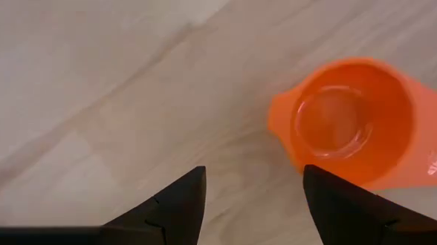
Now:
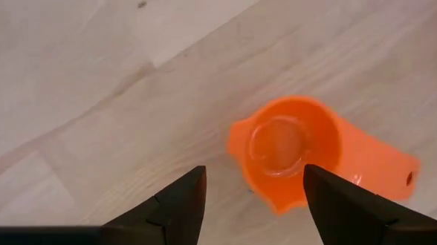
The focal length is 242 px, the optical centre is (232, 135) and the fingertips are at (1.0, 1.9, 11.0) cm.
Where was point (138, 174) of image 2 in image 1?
[181, 152]
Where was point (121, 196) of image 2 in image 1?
[166, 176]
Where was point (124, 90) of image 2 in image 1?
[162, 57]
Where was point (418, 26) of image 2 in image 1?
out of view
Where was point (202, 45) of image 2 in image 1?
out of view
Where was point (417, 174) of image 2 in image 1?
out of view
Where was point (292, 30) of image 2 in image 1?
out of view
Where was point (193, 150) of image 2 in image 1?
[239, 124]
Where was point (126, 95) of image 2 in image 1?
[164, 62]
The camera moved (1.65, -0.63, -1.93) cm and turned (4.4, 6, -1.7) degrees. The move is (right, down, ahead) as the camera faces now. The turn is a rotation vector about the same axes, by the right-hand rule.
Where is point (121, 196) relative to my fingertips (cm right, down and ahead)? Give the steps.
In image 1: (166, 176)
Lens distortion: small
With the camera's turn undone = (166, 176) rotated by (-4.4, -6, 1.7) degrees = (135, 195)
Disparity in x = 135 - 121 = 14 px
Pixels from centre = 135 - 232 = -97 px
Depth = (focal length · move right - pixels from centre · move ahead) / disparity = (242 · 1.65 - (-97) · (-1.93)) / 14 = (399.3 - 187.21) / 14 = 212.09 / 14 = 15.1 cm
Right of the camera = (x - centre x) · depth / focal length = (121 - 232) · 15.1 / 242 = -6.9 cm
Down from the camera = (y - centre y) · depth / focal length = (196 - 135) · 15.1 / 242 = 3.8 cm
Offset = (right, down, depth) - fingertips = (-6.9, 3.8, 15.1) - (1.0, 1.9, 11.0) = (-7.9, 1.9, 4.1) cm
Would closing now pinch that exact spot? no
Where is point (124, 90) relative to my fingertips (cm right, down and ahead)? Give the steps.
In image 1: (162, 57)
Lens distortion: small
With the camera's turn undone = (162, 57) rotated by (-4.4, -6, 1.7) degrees = (138, 72)
Disparity in y = 72 - 90 = -18 px
Pixels from centre = 72 - 135 = -63 px
Depth = (focal length · move down - pixels from centre · move ahead) / disparity = (242 · (-0.63) - (-63) · (-1.93)) / (-18) = (-152.46 - 121.59) / (-18) = -274.05 / (-18) = 15.2 cm
Right of the camera = (x - centre x) · depth / focal length = (124 - 232) · 15.2 / 242 = -6.8 cm
Down from the camera = (y - centre y) · depth / focal length = (90 - 135) · 15.2 / 242 = -2.8 cm
Offset = (right, down, depth) - fingertips = (-6.8, -2.8, 15.2) - (1.0, 1.9, 11.0) = (-7.8, -4.7, 4.2) cm
Would closing now pinch that exact spot? no
